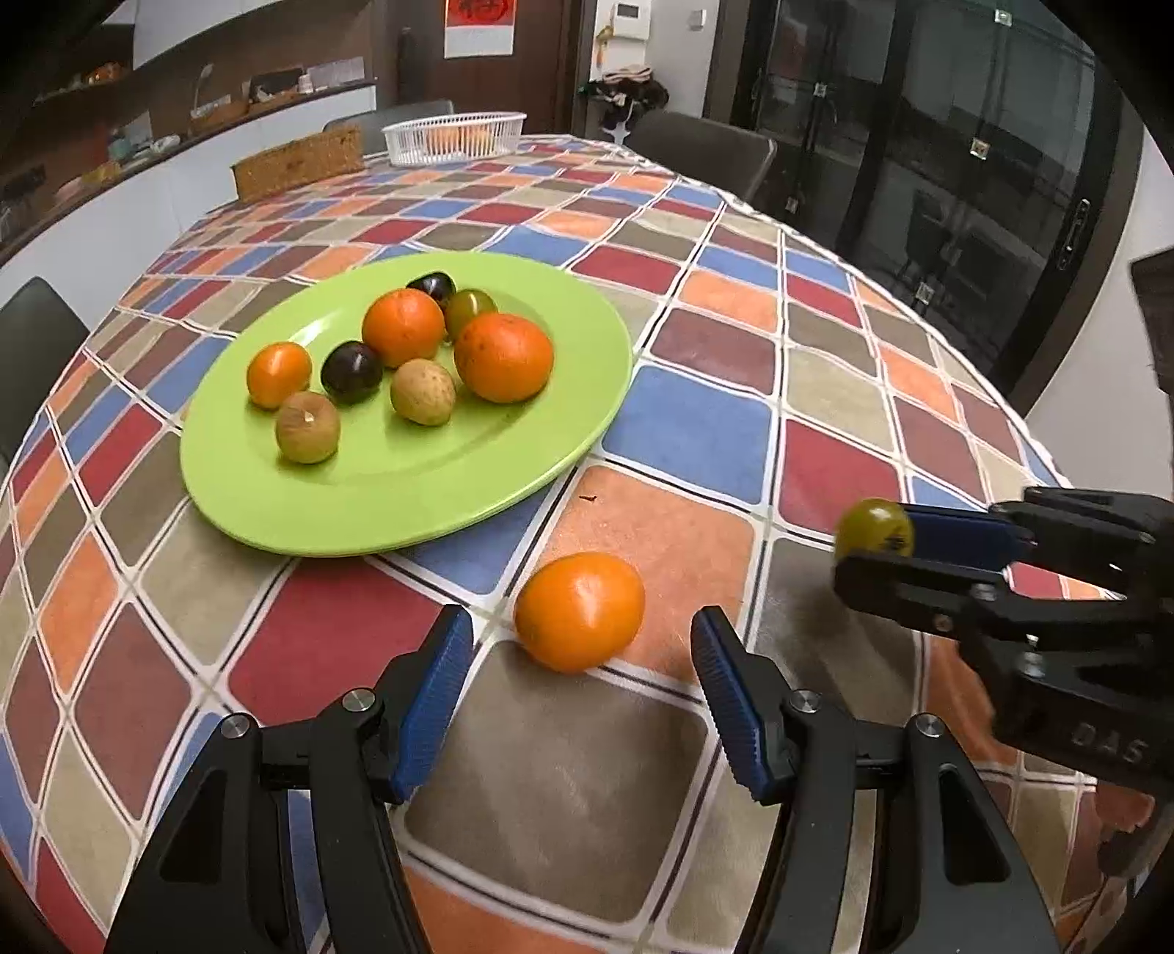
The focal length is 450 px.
gripper opening for the loose orange fruit:
1.5 inches.
